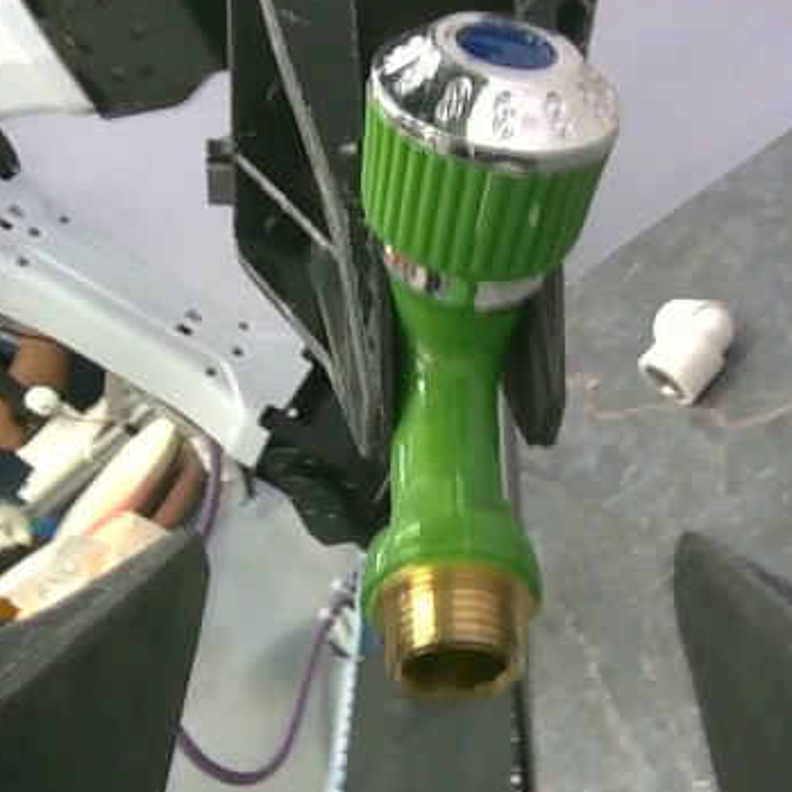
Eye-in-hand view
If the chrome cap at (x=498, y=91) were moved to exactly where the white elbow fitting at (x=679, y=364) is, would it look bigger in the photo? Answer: no
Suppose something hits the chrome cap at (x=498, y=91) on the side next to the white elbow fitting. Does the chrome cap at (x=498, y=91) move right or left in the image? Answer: left
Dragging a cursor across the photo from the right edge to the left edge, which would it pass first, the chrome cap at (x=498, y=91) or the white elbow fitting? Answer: the white elbow fitting
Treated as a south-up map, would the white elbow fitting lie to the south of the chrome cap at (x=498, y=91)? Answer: no
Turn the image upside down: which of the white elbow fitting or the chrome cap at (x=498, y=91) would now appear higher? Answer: the white elbow fitting
